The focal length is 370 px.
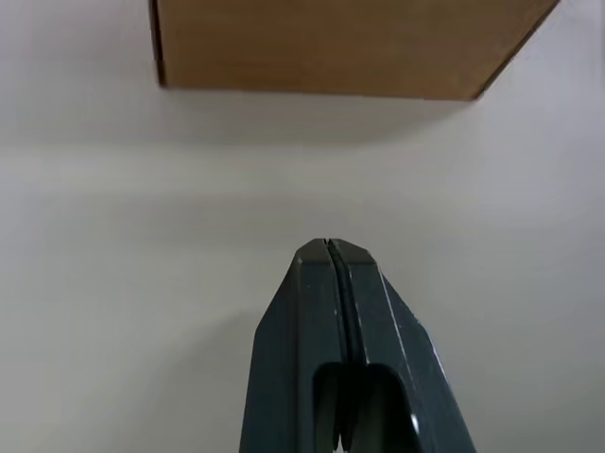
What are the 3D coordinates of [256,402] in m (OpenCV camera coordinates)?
(-0.007, 0.026, 0.055)

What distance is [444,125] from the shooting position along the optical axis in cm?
15.5

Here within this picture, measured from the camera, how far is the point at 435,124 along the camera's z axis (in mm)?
154

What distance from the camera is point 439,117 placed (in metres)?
0.156

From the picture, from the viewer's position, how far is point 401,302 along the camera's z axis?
0.217 feet

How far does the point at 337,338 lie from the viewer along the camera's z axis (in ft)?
0.200

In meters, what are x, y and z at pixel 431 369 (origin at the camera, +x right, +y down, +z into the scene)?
(0.020, 0.022, 0.058)

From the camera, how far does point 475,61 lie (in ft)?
0.470

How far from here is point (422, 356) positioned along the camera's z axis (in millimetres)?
59

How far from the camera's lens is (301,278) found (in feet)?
0.217

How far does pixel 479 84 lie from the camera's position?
154 mm
